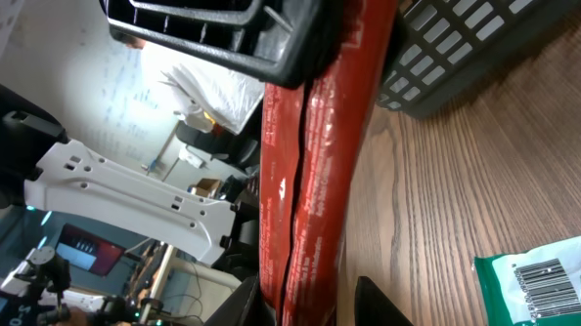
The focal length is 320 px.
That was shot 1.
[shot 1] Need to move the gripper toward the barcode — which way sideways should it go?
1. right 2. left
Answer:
1
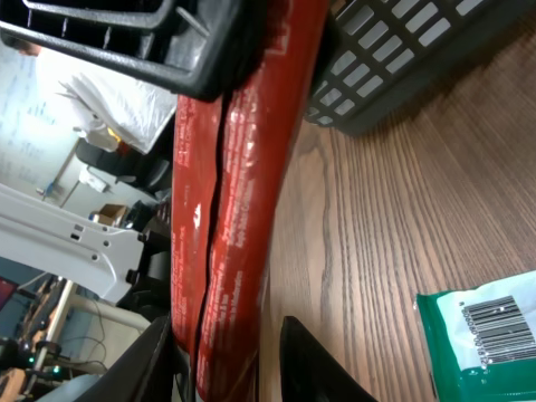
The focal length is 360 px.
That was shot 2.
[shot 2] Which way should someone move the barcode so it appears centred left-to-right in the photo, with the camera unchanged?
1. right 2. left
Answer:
2
